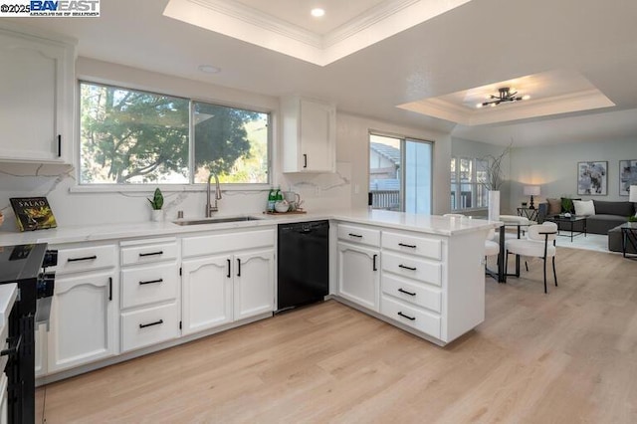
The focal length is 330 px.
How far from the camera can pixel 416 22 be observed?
2023 millimetres

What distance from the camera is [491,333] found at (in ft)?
8.63

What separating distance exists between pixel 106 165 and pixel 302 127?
178 cm

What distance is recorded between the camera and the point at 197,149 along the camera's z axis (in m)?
3.12

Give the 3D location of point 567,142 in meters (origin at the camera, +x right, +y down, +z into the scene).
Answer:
(6.47, -1.80, 8.70)

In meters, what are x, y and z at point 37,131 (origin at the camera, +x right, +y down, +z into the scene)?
(-1.75, -0.50, 2.08)

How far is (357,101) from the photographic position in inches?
147

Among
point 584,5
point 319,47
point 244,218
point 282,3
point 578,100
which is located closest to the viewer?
point 584,5

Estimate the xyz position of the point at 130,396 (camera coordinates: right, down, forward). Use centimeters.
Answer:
(-106, 104, 188)

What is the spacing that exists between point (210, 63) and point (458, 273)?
8.05ft

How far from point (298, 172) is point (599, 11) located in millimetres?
2624

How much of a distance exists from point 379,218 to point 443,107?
2.73 m

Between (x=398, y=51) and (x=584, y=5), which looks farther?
(x=398, y=51)

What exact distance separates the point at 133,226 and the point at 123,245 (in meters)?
0.32

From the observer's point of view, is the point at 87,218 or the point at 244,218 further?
the point at 244,218

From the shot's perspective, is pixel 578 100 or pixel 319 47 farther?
pixel 578 100

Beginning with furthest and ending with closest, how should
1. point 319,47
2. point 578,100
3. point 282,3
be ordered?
1. point 578,100
2. point 319,47
3. point 282,3

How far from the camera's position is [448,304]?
2.33 meters

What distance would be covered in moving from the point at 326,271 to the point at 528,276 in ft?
9.00

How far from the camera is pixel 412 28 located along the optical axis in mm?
2070

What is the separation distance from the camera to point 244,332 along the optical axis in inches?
105

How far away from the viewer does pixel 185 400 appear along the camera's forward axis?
185 cm

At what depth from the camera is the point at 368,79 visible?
3023 mm
